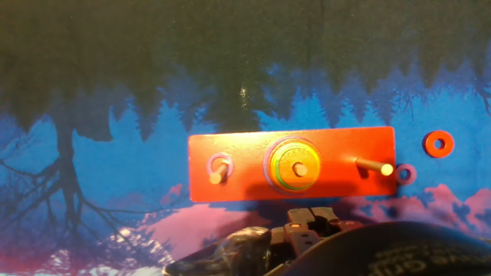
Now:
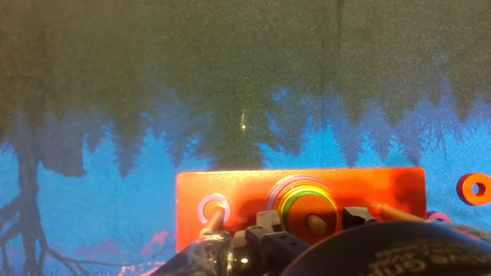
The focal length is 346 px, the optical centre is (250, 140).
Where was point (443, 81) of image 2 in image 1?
[411, 53]
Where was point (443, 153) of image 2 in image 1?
[410, 114]
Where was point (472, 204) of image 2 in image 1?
[434, 156]
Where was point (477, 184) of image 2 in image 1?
[439, 140]
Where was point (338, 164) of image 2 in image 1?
[322, 126]
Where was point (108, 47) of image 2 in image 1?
[127, 32]
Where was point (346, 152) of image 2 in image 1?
[329, 116]
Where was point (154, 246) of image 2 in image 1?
[171, 196]
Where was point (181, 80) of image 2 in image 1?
[189, 58]
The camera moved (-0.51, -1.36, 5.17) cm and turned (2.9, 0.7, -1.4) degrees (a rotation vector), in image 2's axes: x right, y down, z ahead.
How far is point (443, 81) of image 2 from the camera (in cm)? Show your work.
Match in image 1: (411, 53)
Lens distortion: small
Without the rotation = (411, 53) rotated by (-2.9, -0.7, 1.4) degrees = (406, 76)
Parallax in x = 406 − 443 = -37 px
Pixels from centre = 406 − 250 = 156 px
Depth = (focal length × move right − pixels from centre × move ahead) / parallax = (346 × (-0.51) − 156 × 5.17) / (-37) = (-176.46 − 806.52) / (-37) = -982.98 / (-37) = 26.6 cm
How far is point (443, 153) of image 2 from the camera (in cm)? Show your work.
Match in image 1: (410, 114)
Lens distortion: small
Without the rotation = (410, 114) rotated by (-2.9, -0.7, 1.4) degrees = (405, 135)
Parallax in x = 405 − 443 = -38 px
Pixels from centre = 405 − 250 = 155 px
Depth = (focal length × move right − pixels from centre × move ahead) / parallax = (346 × (-0.51) − 155 × 5.17) / (-38) = (-176.46 − 801.35) / (-38) = -977.81 / (-38) = 25.7 cm
